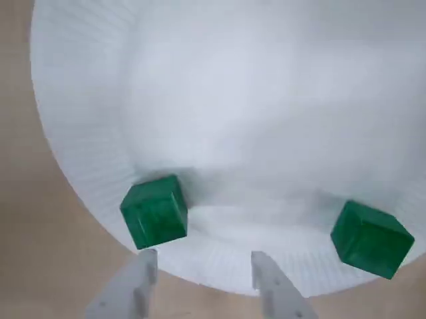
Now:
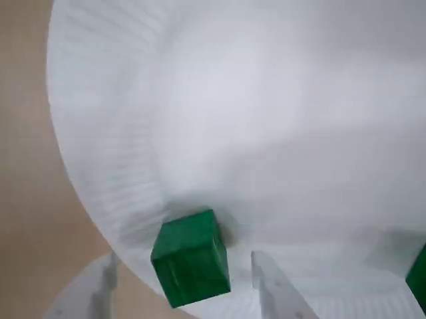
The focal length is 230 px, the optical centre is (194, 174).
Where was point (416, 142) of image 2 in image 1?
[326, 126]
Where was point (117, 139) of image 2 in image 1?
[89, 112]
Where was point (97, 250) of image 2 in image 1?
[70, 213]
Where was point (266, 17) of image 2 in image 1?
[211, 20]
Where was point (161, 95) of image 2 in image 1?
[127, 77]
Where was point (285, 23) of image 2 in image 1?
[225, 26]
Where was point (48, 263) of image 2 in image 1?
[24, 226]
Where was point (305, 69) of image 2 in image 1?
[241, 64]
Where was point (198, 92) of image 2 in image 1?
[158, 76]
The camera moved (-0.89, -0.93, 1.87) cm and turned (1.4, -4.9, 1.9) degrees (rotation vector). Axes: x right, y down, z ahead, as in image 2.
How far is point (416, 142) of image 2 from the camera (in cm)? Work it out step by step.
Same point in image 1: (326, 126)
Lens distortion: small
Corrected for the turn = (326, 126) rotated by (-1.4, 4.9, -1.9) degrees = (351, 124)
Shift in x = 351 - 416 = -65 px
Pixels from centre = 351 - 194 = 157 px
Depth = (focal length × move right - pixels from centre × move ahead) / shift = (230 × (-0.89) - 157 × 1.87) / (-65) = (-204.7 - 293.59) / (-65) = -498.29 / (-65) = 7.7 cm
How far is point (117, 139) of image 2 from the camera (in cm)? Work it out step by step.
Same point in image 1: (89, 112)
Lens distortion: small
Corrected for the turn = (89, 112) rotated by (-1.4, 4.9, -1.9) degrees = (111, 123)
Shift in y = 123 - 139 = -16 px
Pixels from centre = 123 - 174 = -51 px
Depth = (focal length × move down - pixels from centre × move ahead) / shift = (230 × (-0.93) - (-51) × 1.87) / (-16) = (-213.9 - (-95.37)) / (-16) = -118.53 / (-16) = 7.4 cm
